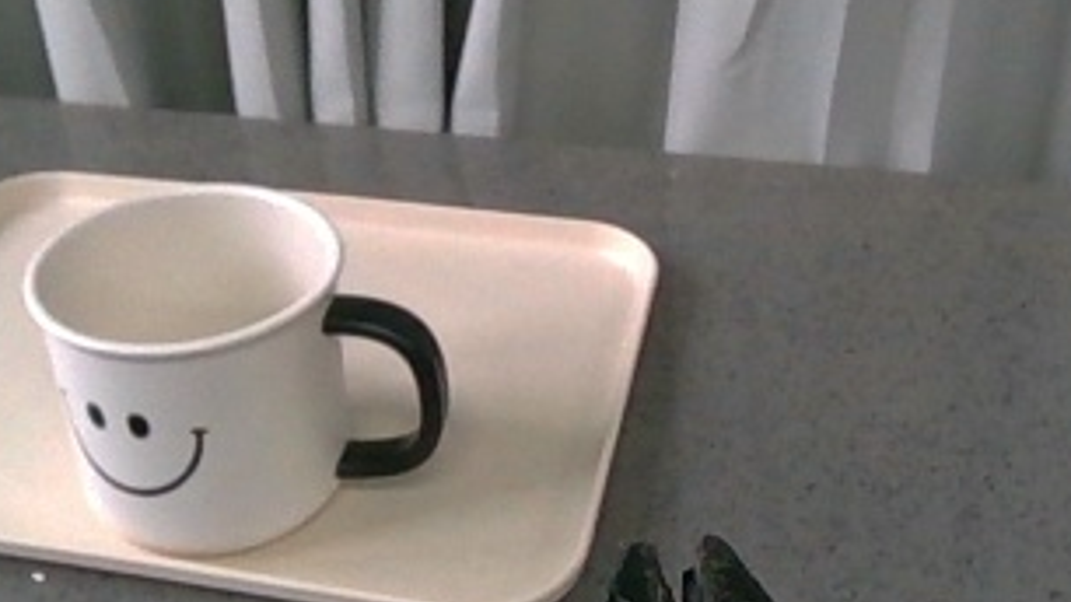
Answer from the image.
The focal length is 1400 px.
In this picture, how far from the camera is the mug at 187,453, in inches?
16.1 in.

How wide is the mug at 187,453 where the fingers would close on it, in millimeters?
102 mm.

